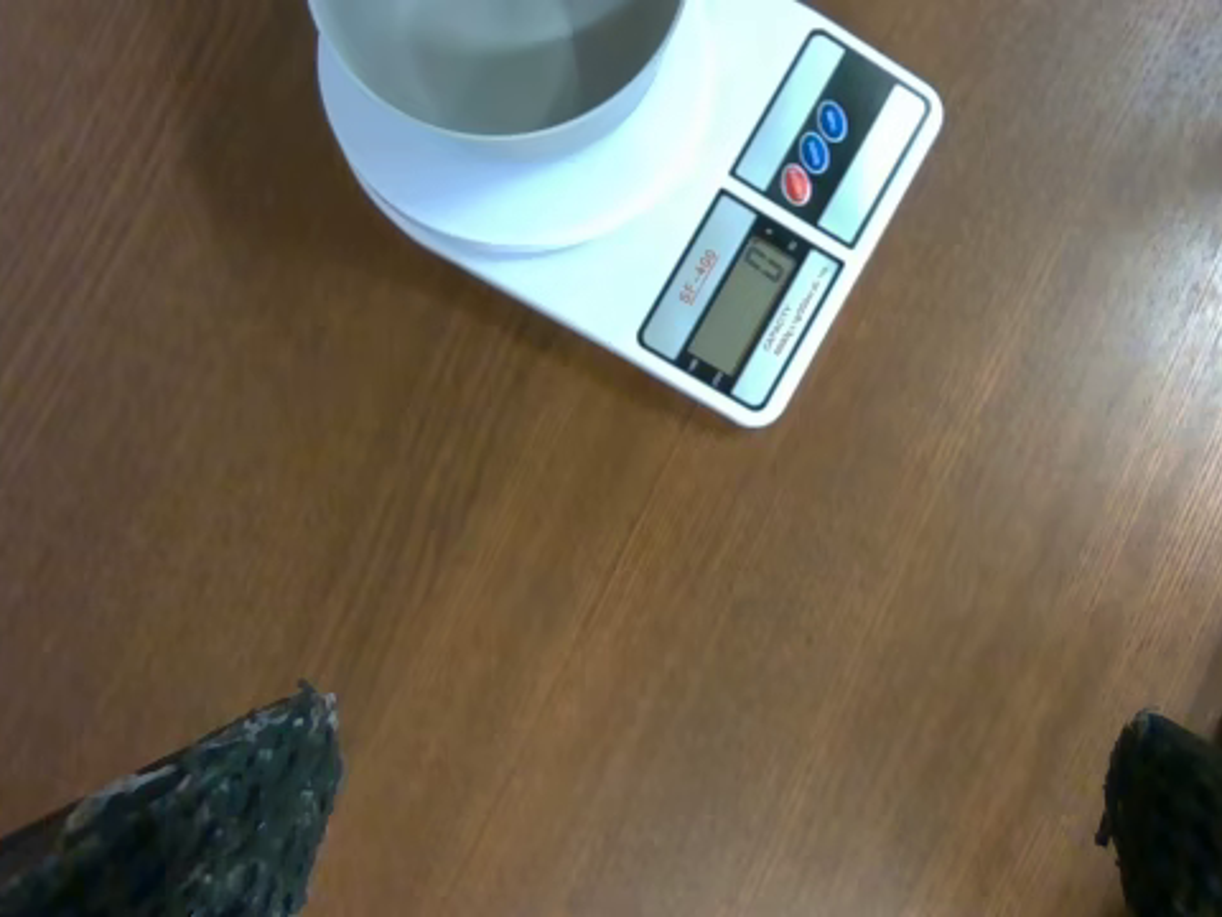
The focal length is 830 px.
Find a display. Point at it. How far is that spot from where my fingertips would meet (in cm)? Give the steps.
Where the fingertips would meet: pixel (728, 752), depth ≈ 9.5 cm
Display: pixel (762, 271), depth ≈ 31.7 cm
Forward = object depth - fingertip depth = 31.7 - 9.5 = 22.2 cm
Right of the fingertips ≈ 1.1 cm
Down from the fingertips ≈ -10.6 cm
Straight-line distance = √(forward² + right² + down²) = √(22.2² + 1.1² + (-10.6)²) = 24.6 cm
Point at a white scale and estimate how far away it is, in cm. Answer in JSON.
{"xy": [681, 238], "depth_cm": 31.2}
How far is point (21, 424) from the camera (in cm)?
32.7
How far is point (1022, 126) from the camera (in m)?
0.340
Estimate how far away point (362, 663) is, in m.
0.325
